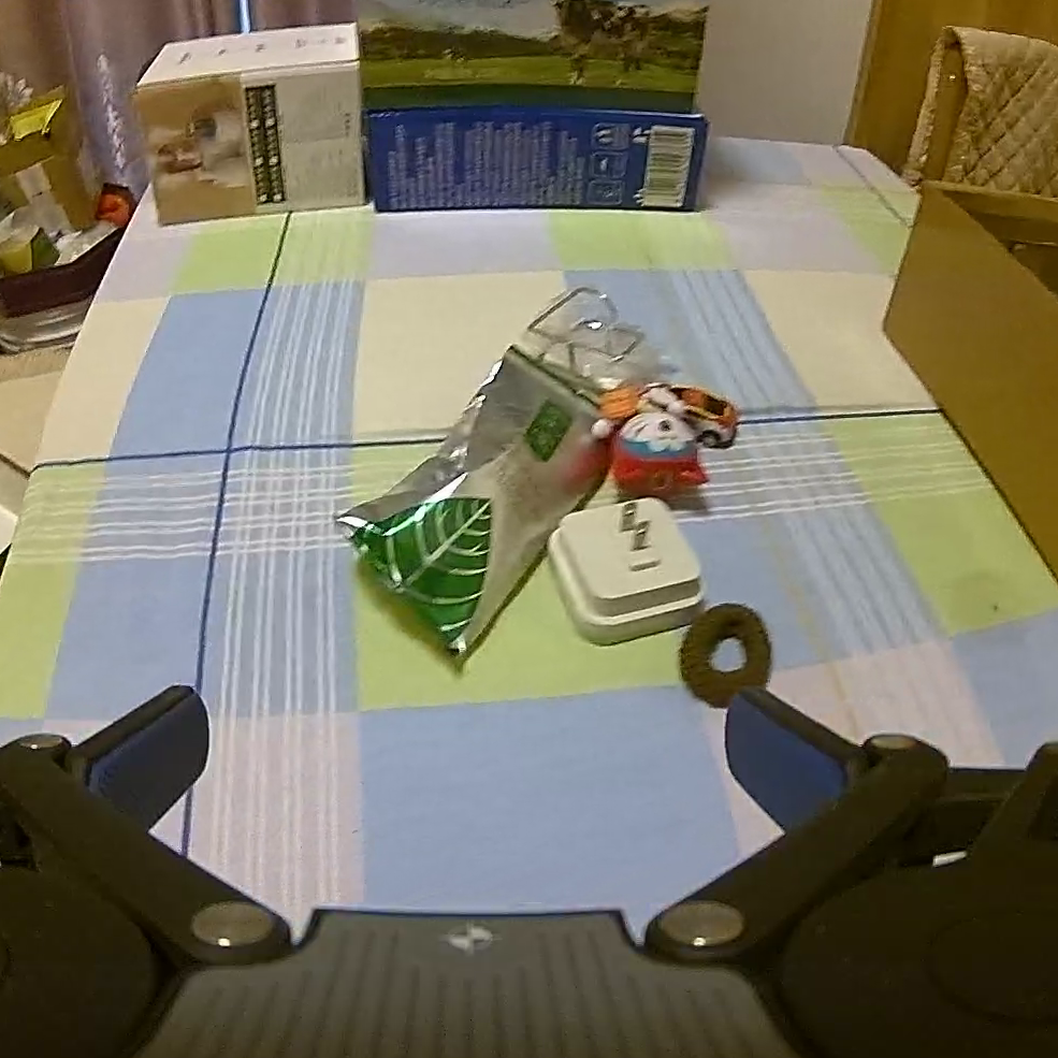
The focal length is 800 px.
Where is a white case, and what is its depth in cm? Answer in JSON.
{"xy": [625, 578], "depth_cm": 35.4}
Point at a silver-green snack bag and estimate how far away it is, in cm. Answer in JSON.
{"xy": [480, 508], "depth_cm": 36.6}
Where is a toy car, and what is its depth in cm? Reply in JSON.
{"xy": [700, 414], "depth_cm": 45.1}
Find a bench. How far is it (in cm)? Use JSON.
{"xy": [448, 787], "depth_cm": 31.4}
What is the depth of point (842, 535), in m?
0.413
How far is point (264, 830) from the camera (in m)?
0.297
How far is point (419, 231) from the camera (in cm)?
61.6
